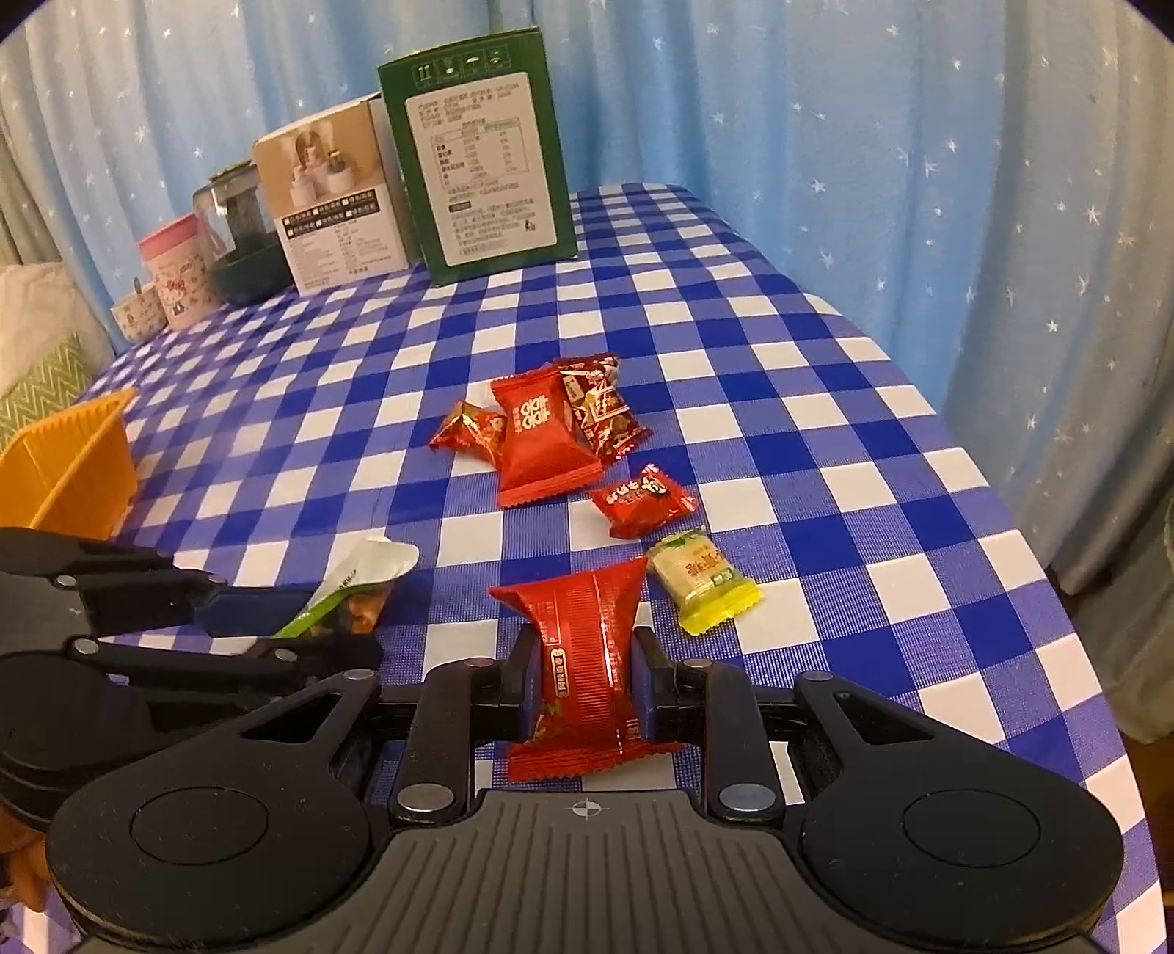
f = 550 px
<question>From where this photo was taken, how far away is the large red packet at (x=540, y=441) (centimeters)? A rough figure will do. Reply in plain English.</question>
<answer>The camera sees the large red packet at (x=540, y=441) at a depth of 24 cm.</answer>
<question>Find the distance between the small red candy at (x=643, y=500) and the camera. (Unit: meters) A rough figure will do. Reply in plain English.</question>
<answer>The distance from the camera to the small red candy at (x=643, y=500) is 0.21 m.</answer>
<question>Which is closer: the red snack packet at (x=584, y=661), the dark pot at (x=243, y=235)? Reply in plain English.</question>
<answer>In the comparison between the red snack packet at (x=584, y=661) and the dark pot at (x=243, y=235), the closer to the camera is the red snack packet.</answer>
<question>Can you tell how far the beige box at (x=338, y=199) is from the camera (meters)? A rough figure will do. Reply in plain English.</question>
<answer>In this image, the depth of the beige box at (x=338, y=199) is roughly 0.43 m.</answer>
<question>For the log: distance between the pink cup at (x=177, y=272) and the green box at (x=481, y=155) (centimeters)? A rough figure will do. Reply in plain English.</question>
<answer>The vector from the pink cup at (x=177, y=272) to the green box at (x=481, y=155) has a length of 45 cm.</answer>
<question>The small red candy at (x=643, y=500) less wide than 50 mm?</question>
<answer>Yep.</answer>
